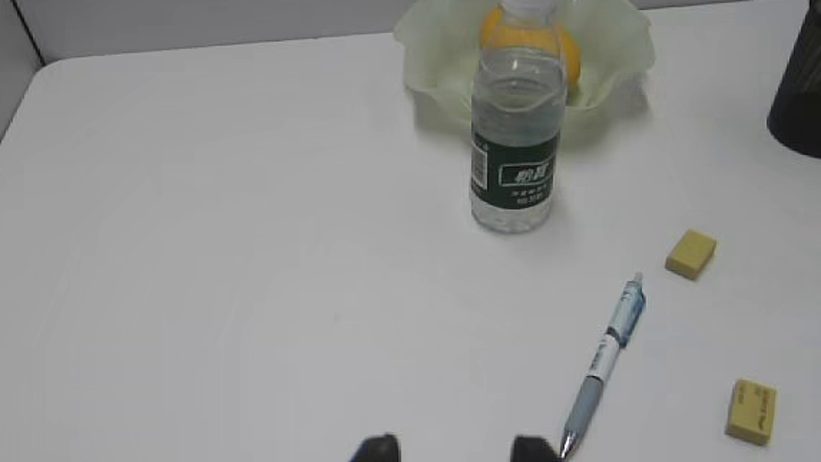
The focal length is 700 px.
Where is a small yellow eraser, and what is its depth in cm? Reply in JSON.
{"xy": [750, 421], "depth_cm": 38.5}
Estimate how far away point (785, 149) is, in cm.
55.6
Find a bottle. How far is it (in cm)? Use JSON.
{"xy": [520, 83], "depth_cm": 42.2}
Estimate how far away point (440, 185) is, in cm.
54.0
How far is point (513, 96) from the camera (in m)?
0.425
